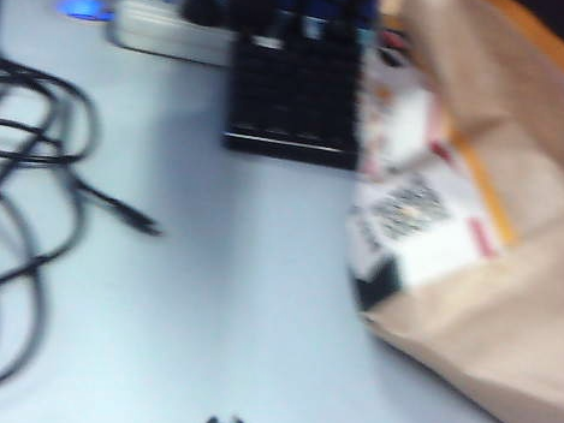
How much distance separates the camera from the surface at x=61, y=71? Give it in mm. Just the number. 423
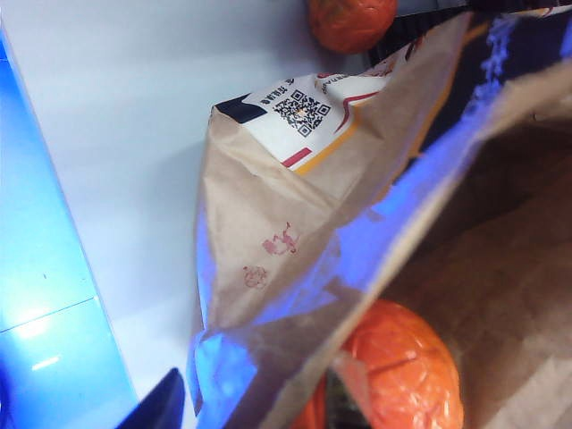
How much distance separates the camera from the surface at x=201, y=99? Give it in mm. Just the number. 320
